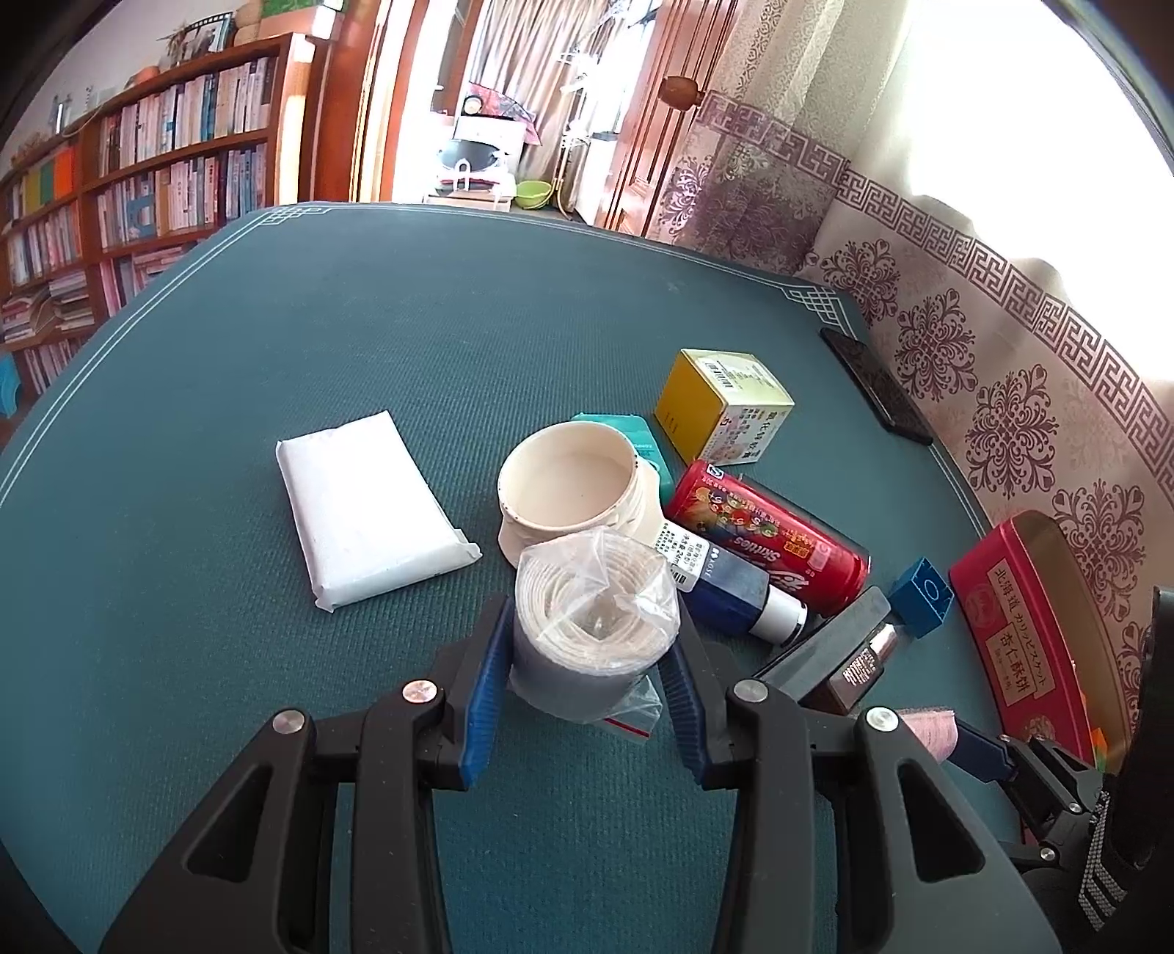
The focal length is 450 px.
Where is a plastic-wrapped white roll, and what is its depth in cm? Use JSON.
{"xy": [596, 614], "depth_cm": 9.3}
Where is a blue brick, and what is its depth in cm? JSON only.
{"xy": [923, 597], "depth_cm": 17.6}
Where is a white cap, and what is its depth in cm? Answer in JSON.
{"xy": [780, 621], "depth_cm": 15.4}
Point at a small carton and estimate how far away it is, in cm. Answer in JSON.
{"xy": [719, 409], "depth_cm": 19.6}
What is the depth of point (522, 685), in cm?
10.6
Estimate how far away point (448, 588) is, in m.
0.152
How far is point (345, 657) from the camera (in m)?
0.125
